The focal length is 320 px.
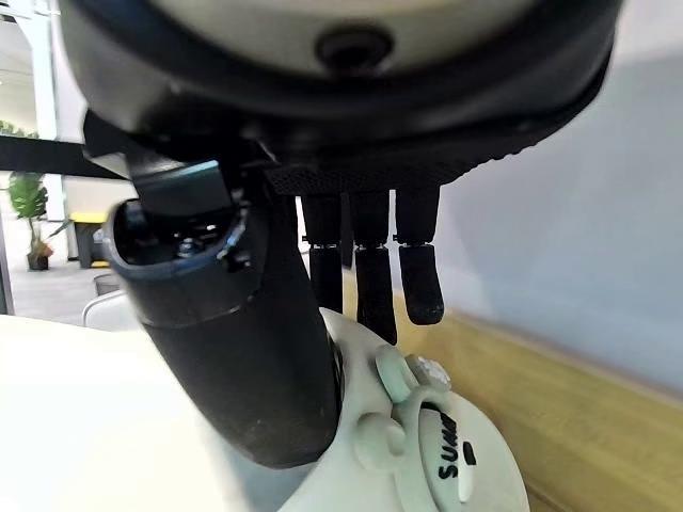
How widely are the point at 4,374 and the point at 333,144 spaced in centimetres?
19.6

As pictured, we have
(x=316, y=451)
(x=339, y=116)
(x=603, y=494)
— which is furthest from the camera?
(x=603, y=494)

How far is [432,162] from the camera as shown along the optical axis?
6.9 cm

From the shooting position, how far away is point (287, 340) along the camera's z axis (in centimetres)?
6.9

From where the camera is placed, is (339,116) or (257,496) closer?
(339,116)

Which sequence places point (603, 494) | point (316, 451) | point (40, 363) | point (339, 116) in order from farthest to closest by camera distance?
point (40, 363), point (603, 494), point (316, 451), point (339, 116)

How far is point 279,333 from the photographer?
0.220 feet

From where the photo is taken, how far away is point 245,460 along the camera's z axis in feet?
0.337

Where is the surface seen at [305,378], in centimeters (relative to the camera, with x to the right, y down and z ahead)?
(-0.8, 2.7, 7.6)

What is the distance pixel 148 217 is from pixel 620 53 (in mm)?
184

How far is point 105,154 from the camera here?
0.063m

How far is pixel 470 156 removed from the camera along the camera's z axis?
68mm

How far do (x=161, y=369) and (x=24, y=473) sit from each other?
2.42 inches

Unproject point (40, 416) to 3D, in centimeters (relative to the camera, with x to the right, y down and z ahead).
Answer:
(-13.3, 6.7, 14.0)

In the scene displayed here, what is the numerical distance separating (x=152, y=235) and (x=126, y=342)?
0.489ft

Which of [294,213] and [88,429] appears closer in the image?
[294,213]

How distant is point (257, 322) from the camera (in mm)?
63

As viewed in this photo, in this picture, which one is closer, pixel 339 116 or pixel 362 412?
pixel 339 116

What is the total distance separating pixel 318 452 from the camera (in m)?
0.087

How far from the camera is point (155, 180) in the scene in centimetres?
5.8

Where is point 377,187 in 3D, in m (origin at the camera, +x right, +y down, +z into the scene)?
(0.009, -0.019, 0.078)

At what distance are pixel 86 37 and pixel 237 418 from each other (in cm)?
7.9
